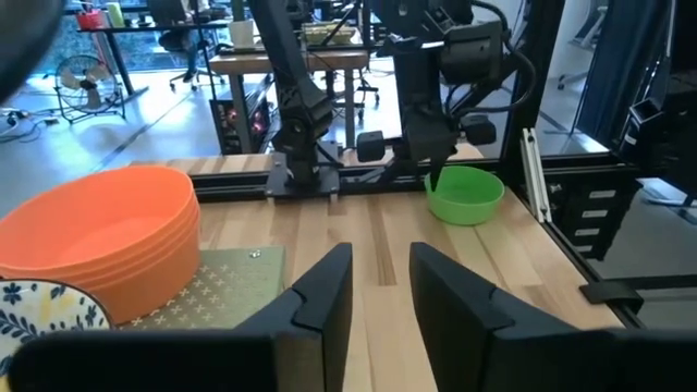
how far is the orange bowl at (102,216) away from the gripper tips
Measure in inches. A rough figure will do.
10 inches

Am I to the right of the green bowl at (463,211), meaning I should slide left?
no

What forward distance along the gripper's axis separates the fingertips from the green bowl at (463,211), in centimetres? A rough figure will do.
38 centimetres

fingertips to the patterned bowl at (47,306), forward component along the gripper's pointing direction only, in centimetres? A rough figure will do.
3 centimetres

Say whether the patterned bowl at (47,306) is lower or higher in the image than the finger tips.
lower

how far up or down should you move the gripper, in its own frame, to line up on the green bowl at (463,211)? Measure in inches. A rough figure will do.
5 inches down

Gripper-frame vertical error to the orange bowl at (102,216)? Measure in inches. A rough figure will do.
2 inches down

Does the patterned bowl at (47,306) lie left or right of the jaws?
left

